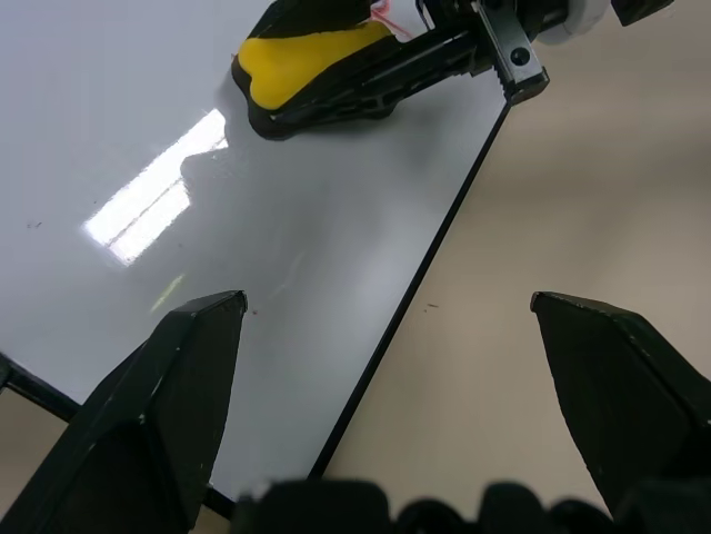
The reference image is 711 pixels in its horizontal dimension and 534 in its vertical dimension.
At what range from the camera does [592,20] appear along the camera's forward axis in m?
0.161

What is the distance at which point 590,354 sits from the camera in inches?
3.18

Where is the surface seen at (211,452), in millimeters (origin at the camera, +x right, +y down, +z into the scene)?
(-26, 33, 79)

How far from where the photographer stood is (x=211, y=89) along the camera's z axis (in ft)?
0.581

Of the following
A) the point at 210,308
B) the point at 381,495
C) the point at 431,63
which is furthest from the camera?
the point at 431,63

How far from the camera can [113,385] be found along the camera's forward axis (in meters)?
0.063

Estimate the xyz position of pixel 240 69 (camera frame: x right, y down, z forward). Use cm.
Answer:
(-4.4, -7.6, 16.6)

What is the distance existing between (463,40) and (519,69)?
1.03 inches

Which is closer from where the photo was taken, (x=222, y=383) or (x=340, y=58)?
(x=222, y=383)

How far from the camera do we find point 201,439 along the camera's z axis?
0.074 m

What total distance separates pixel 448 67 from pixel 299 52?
5.7cm

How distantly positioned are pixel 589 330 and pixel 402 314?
108 millimetres

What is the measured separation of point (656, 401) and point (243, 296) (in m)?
0.087

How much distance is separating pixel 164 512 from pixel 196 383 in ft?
0.064

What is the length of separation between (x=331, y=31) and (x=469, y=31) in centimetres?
5.4

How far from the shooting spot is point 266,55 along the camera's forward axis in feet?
0.541

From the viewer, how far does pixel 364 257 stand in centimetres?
18.7

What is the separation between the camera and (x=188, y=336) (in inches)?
2.80

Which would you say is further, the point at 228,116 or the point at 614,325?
the point at 228,116

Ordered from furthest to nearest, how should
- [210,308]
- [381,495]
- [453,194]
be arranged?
[453,194] > [210,308] > [381,495]

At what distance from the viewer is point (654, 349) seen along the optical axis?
70 mm

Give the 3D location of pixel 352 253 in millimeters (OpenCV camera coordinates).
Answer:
(-1, -7, 185)

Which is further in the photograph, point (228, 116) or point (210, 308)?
point (228, 116)
